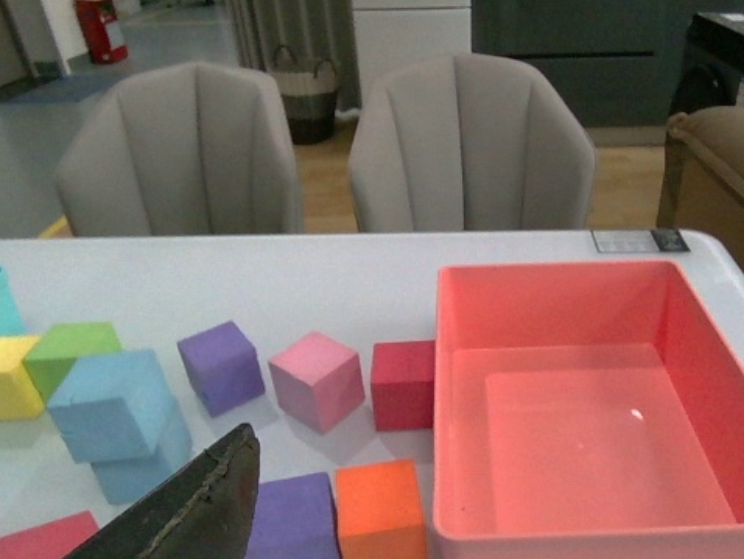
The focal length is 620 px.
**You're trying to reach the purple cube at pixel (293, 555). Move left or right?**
left

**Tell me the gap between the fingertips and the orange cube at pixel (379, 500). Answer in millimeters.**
366mm

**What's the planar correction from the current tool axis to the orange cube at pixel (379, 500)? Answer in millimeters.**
70mm to the left, then 268mm down

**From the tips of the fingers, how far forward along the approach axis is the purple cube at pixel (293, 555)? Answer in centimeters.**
20.5cm

